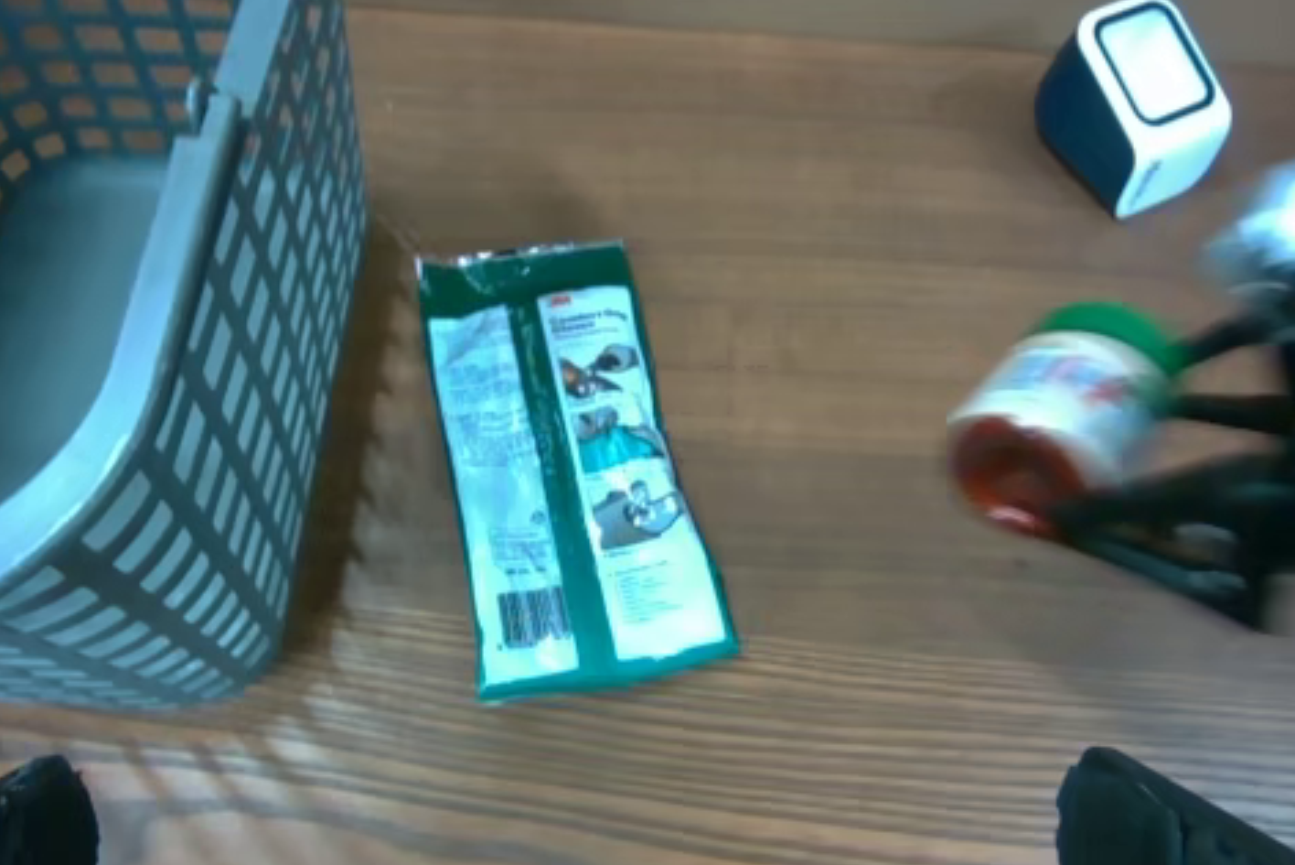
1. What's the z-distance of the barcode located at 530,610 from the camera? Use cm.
Roughly 47.2 cm
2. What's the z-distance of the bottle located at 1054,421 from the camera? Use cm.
Roughly 33.2 cm
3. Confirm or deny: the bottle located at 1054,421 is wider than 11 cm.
No
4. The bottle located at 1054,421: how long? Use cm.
Roughly 10.0 cm
